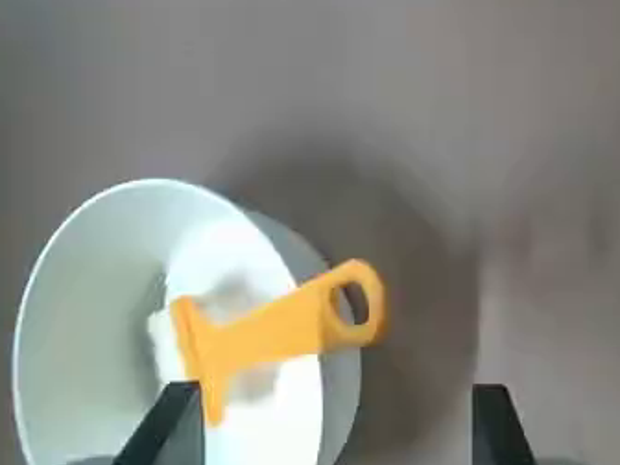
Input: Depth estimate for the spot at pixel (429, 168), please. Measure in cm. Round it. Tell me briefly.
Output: About 22 centimetres from the camera.
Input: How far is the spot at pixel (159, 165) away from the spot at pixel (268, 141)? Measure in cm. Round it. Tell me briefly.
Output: Somewhere around 5 centimetres.
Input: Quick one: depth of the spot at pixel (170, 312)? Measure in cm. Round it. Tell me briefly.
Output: Looks like 25 centimetres.
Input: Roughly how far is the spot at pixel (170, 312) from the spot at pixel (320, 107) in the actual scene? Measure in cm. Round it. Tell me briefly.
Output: Around 8 centimetres, point to point.
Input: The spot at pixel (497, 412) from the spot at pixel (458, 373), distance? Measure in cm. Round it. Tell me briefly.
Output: Looks like 8 centimetres.
